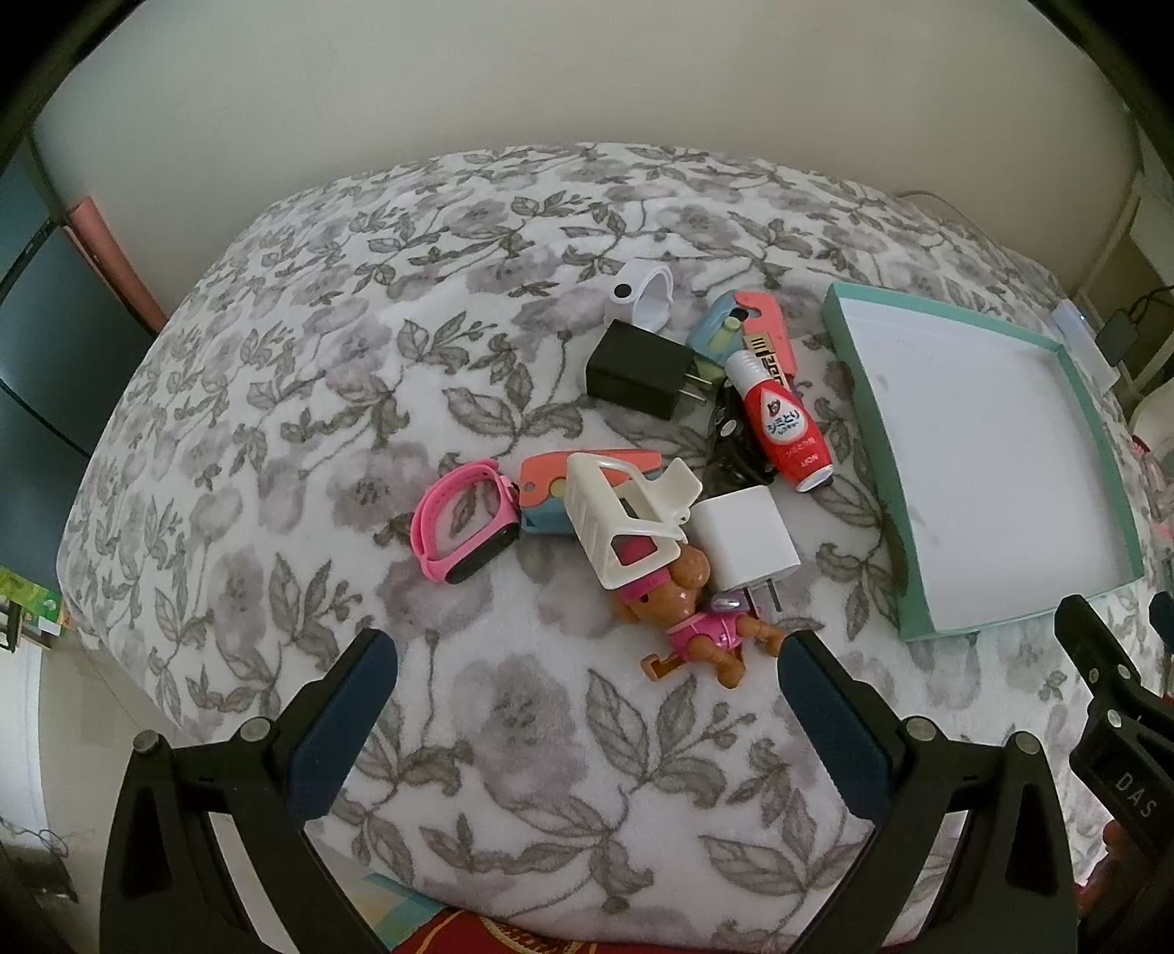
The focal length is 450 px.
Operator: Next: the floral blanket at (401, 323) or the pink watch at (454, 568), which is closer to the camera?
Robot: The pink watch sits closer.
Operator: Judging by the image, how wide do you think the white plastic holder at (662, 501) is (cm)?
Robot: It measures about 4.4 centimetres.
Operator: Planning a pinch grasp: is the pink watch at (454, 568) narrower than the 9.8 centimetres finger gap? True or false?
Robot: true
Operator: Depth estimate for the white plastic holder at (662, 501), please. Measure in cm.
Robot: 18.2 centimetres, roughly.
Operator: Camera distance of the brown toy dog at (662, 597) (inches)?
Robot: Roughly 7.0 inches.
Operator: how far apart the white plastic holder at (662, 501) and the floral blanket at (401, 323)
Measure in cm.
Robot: Straight line: 25.0 centimetres.
